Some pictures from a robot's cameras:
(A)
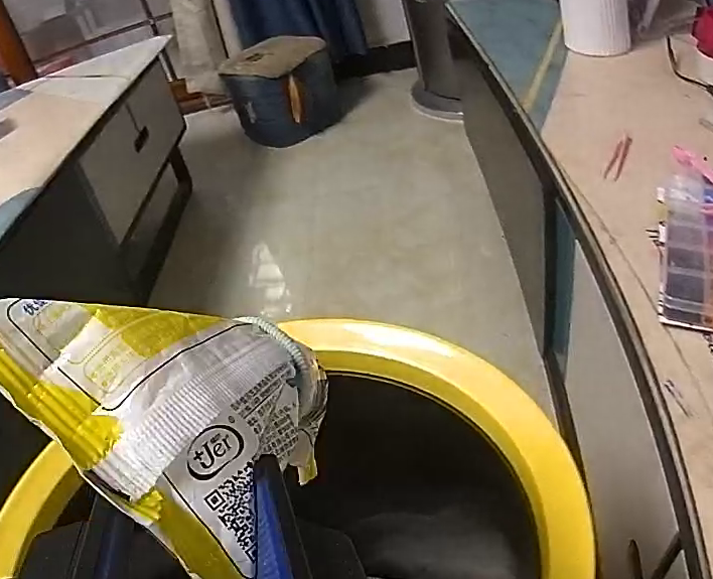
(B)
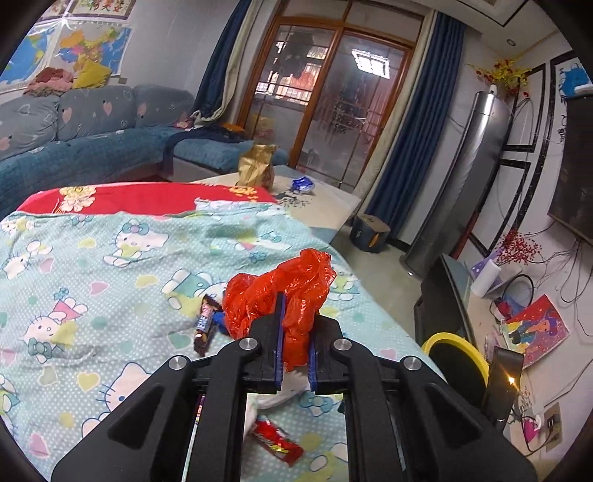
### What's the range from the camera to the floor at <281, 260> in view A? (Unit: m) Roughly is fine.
1.3 m, roughly.

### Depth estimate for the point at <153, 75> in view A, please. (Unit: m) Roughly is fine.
Somewhere near 1.4 m.

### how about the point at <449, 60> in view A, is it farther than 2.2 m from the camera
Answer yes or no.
No.

